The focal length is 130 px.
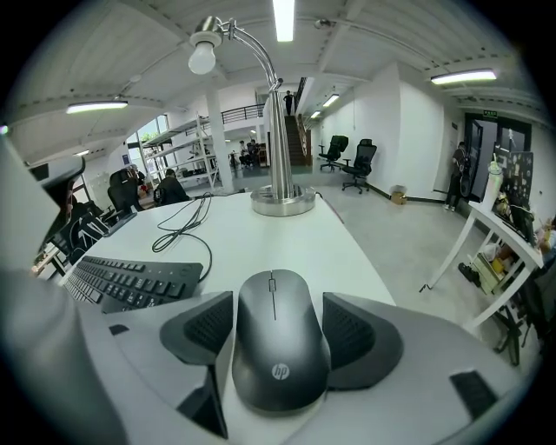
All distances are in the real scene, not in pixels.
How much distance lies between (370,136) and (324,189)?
188.5 cm

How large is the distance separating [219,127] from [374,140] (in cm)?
373.8

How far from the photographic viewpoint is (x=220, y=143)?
8.993 feet

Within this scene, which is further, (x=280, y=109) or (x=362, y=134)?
(x=362, y=134)

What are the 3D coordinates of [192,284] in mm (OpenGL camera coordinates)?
(-91, -62, -124)

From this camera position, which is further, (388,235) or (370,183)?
(370,183)

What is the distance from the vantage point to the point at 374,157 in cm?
254.1

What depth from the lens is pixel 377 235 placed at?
145.9 cm

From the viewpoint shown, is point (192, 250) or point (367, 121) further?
point (367, 121)

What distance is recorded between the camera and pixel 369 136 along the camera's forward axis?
8.310 ft

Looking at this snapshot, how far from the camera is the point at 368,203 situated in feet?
7.279

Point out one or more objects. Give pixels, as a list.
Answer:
- mouse [276,348]
- keyboard [130,281]

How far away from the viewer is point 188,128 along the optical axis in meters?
2.450

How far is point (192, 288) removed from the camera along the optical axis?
4.73 inches

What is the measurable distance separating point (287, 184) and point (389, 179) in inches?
128.55

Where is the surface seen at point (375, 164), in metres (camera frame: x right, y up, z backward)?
(2.439, 1.536, -2.564)

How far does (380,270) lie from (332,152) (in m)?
3.886

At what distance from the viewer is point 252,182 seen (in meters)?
3.504
